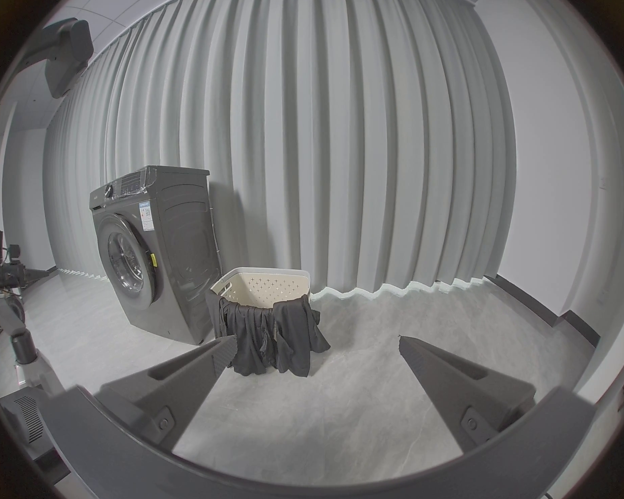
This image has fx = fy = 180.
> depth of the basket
It's roughly 32.3 inches from the lens.
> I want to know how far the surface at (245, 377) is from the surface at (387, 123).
57.3 inches or so.
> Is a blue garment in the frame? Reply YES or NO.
NO
